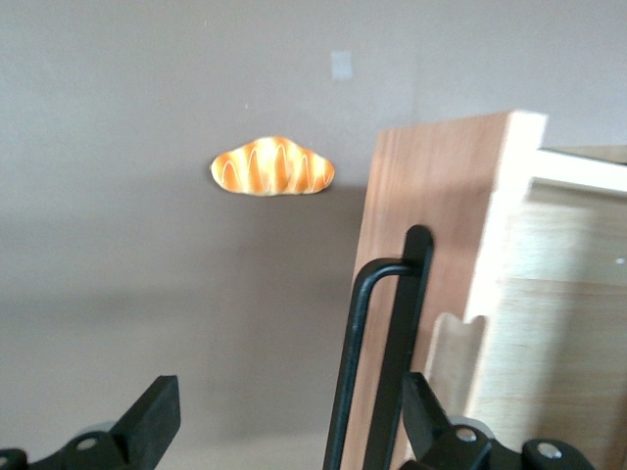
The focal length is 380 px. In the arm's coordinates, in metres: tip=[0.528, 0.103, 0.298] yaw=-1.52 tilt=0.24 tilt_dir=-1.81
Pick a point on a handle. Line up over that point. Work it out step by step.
Handle: at (386, 343)
Spot straight below the gripper: (247, 229)
Gap right in the picture ≈ 0.063 m
Gap up in the picture ≈ -0.021 m
Picture right, in the arm's axes = (cos(yaw), sin(yaw)) = (cos(-1.52), sin(-1.52)) = (0.051, -0.999)
Picture up, in the arm's axes = (-sin(yaw), cos(yaw)) = (0.999, 0.051)
Move = gap right * picture right + gap up * picture up = 0.063 * (0.051, -0.999) + (-0.021) * (0.999, 0.051) = (-0.018, -0.064) m
Target = tip + move = (0.528, 0.103) + (-0.018, -0.064) = (0.510, 0.039) m
Distance to move = sqrt((-0.018)^2 + (-0.064)^2) = 0.066 m
Lined up to begin with (within 0.02 m)? 0.066 >= 0.02, so no
